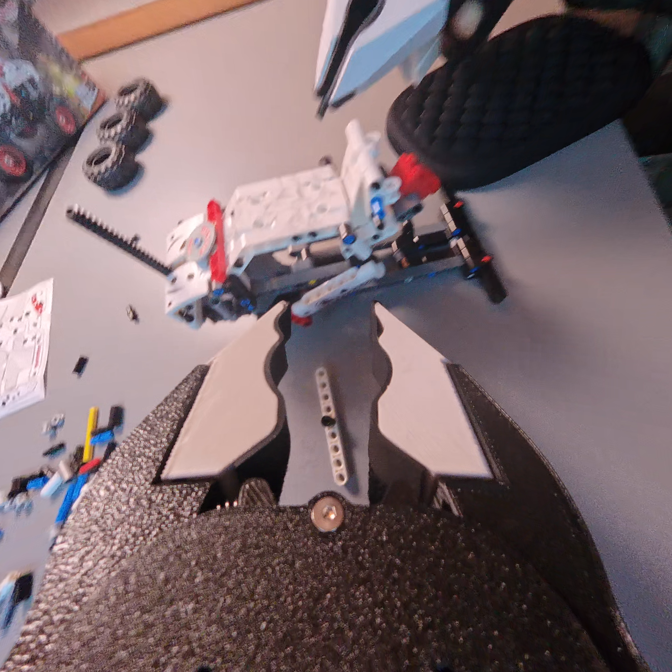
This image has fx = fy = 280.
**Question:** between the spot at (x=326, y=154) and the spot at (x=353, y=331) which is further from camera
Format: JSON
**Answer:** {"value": "spot at (x=326, y=154)"}

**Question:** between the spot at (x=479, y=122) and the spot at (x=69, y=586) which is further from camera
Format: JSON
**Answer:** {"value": "spot at (x=479, y=122)"}

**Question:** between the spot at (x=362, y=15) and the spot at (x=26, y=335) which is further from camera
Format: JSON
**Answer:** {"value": "spot at (x=26, y=335)"}

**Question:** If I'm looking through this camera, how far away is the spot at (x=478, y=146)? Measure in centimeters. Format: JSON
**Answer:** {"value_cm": 20.7}

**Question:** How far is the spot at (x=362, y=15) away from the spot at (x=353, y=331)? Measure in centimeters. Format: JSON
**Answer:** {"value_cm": 17.0}

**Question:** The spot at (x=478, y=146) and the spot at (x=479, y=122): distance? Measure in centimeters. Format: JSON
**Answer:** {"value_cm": 2.4}

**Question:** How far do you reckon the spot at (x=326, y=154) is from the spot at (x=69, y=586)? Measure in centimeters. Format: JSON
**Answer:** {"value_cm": 31.1}

